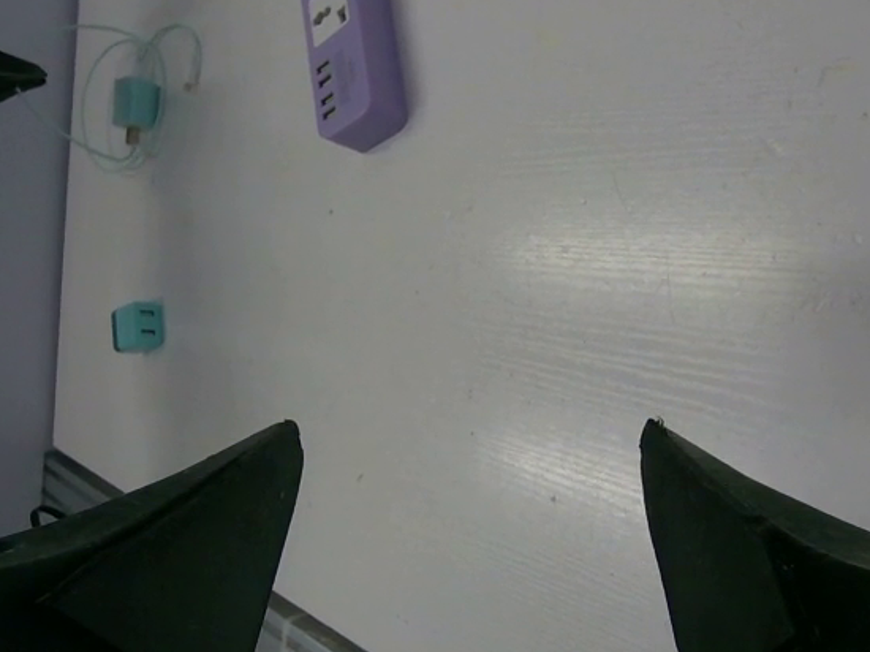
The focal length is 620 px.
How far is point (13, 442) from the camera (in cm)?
72.5
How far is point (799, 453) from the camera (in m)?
0.244
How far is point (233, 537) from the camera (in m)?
0.109
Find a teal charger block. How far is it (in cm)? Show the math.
Pixel: (138, 323)
Edges: (113, 327), (163, 327)
Size in the image = 163 − 113 = 50 px
Real size ≈ 4.7 cm
Depth = focal length × real size / size in the image = 620 × 4.7 / 50 = 58.3 cm
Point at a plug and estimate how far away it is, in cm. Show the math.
Pixel: (359, 97)
Edges: (311, 69), (399, 59)
Size in the image = √((399 − 311)² + (69 − 59)²) = 89 px
Real size ≈ 5.7 cm
Depth = focal length × real size / size in the image = 620 × 5.7 / 89 = 39.7 cm
